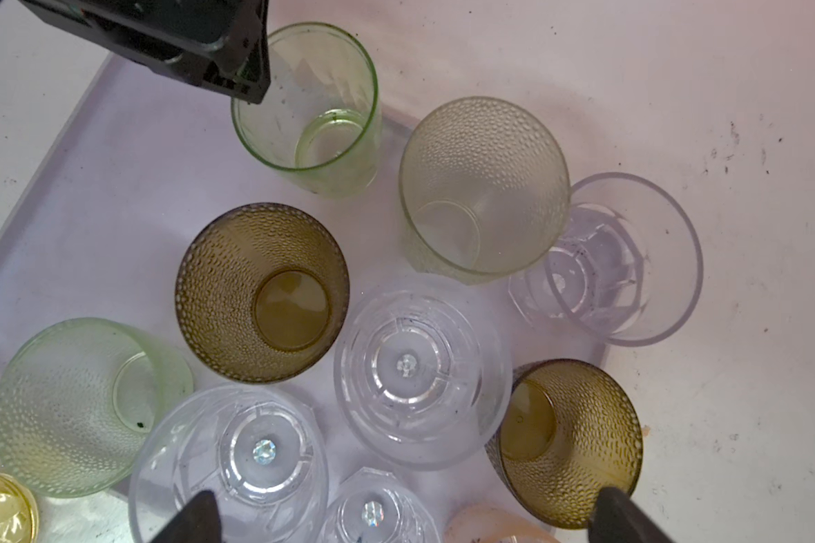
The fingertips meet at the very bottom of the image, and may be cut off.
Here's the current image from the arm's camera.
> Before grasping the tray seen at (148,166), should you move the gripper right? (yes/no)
No.
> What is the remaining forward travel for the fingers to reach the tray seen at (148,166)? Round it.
~24 centimeters.
